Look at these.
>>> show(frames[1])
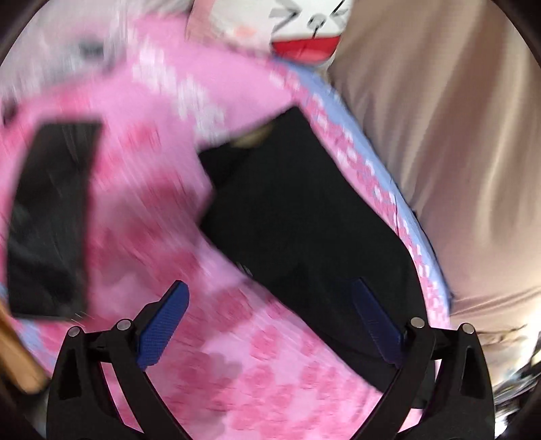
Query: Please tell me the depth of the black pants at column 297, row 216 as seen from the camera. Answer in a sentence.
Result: The range from the camera to the black pants at column 297, row 216 is 0.222 metres.
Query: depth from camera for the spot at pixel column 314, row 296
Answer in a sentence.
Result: From where the picture was taken, the spot at pixel column 314, row 296 is about 0.193 metres away.
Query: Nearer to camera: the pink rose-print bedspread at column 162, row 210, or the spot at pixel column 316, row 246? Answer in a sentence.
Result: In the comparison between the pink rose-print bedspread at column 162, row 210 and the spot at pixel column 316, row 246, the closer to the camera is the pink rose-print bedspread at column 162, row 210.
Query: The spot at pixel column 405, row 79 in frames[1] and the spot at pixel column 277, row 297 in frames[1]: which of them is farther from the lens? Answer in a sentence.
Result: Of the pair the spot at pixel column 405, row 79 in frames[1] and the spot at pixel column 277, row 297 in frames[1], the one farther out is the spot at pixel column 405, row 79 in frames[1].
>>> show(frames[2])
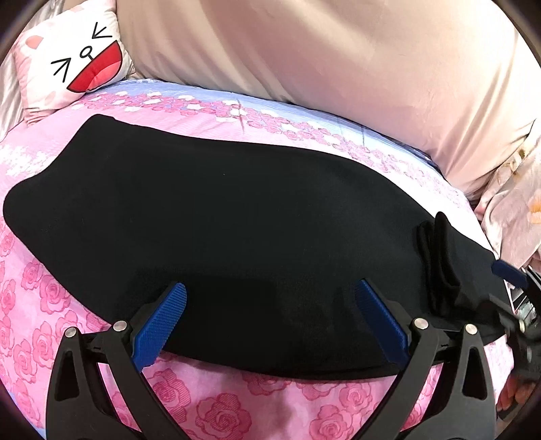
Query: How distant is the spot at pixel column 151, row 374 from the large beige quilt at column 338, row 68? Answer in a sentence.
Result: The actual distance between the large beige quilt at column 338, row 68 and the spot at pixel column 151, row 374 is close to 0.519 metres.
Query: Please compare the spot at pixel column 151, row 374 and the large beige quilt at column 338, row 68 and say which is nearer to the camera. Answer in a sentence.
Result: Between the large beige quilt at column 338, row 68 and the spot at pixel column 151, row 374, the nearer to the camera turns out to be the spot at pixel column 151, row 374.
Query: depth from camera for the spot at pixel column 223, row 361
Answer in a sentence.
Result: Seen from the camera, the spot at pixel column 223, row 361 lies at a depth of 0.094 metres.
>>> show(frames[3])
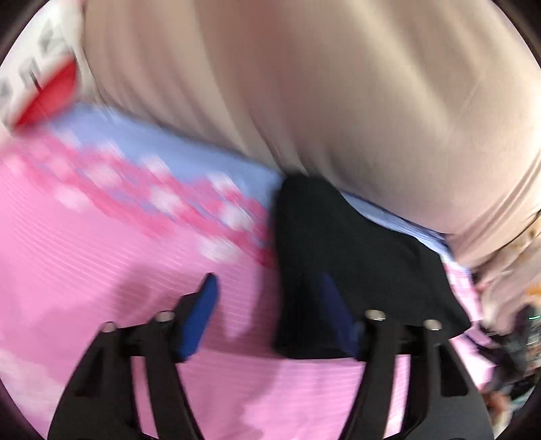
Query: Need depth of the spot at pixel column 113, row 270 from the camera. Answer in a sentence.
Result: The estimated depth of the spot at pixel column 113, row 270 from the camera is 0.148 metres.
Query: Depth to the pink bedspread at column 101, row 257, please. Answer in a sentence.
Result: Measured from the camera, the pink bedspread at column 101, row 257 is 0.149 metres away.
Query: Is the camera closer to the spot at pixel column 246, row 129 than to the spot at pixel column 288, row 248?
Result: no
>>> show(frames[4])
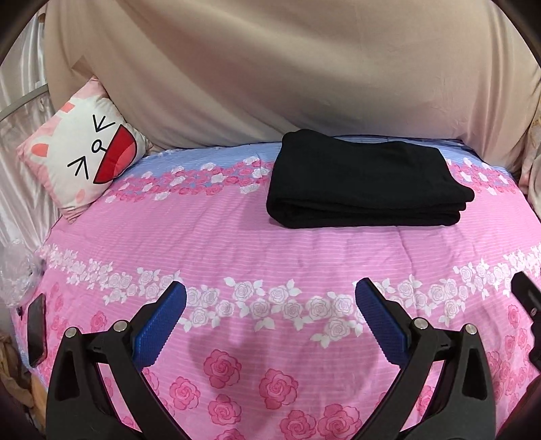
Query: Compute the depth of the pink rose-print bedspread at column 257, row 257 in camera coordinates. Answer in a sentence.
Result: By my estimate, the pink rose-print bedspread at column 257, row 257 is 0.255 metres from the camera.
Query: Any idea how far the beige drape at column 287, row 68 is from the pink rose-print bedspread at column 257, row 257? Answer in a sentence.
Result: The 3D distance between the beige drape at column 287, row 68 and the pink rose-print bedspread at column 257, row 257 comes to 0.327 metres.
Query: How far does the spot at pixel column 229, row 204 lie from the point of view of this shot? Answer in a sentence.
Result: The range from the camera to the spot at pixel column 229, row 204 is 0.345 metres.
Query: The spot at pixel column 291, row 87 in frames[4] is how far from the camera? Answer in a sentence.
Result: Looking through the camera, the spot at pixel column 291, row 87 in frames[4] is about 0.343 metres away.
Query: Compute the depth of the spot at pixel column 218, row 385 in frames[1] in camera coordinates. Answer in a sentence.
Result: The distance between the lens and the spot at pixel column 218, row 385 in frames[1] is 0.119 metres.
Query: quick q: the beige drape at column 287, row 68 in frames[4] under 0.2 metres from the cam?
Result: no
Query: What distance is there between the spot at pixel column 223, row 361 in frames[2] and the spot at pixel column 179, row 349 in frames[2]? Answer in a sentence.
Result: A straight line from the spot at pixel column 223, row 361 in frames[2] to the spot at pixel column 179, row 349 in frames[2] would be 0.026 metres long.
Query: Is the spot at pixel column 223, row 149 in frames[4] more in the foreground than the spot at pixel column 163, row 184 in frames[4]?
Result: no
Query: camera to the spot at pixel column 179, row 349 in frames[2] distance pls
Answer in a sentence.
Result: Relative to the camera, the spot at pixel column 179, row 349 in frames[2] sits at a depth of 0.093 metres.
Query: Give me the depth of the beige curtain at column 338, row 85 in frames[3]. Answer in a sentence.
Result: The scene depth at the beige curtain at column 338, row 85 in frames[3] is 0.189 metres.
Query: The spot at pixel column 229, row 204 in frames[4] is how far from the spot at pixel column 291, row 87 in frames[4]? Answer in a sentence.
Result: The vector from the spot at pixel column 291, row 87 in frames[4] to the spot at pixel column 229, row 204 in frames[4] has a length of 0.255 metres.
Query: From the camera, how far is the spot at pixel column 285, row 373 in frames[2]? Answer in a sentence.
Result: Along the camera's viewing axis, the spot at pixel column 285, row 373 in frames[2] is 0.098 metres out.
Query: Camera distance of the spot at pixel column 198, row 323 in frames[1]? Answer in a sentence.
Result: The photo places the spot at pixel column 198, row 323 in frames[1] at a depth of 0.129 metres.
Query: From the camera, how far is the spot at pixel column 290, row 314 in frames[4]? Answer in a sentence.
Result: The spot at pixel column 290, row 314 in frames[4] has a depth from the camera of 0.194 metres.
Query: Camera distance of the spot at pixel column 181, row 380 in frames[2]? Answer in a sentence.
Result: Seen from the camera, the spot at pixel column 181, row 380 in frames[2] lies at a depth of 0.082 metres.
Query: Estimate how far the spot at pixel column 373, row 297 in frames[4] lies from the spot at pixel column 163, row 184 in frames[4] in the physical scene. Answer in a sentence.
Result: Between the spot at pixel column 163, row 184 in frames[4] and the spot at pixel column 373, row 297 in frames[4], the distance is 0.474 metres.
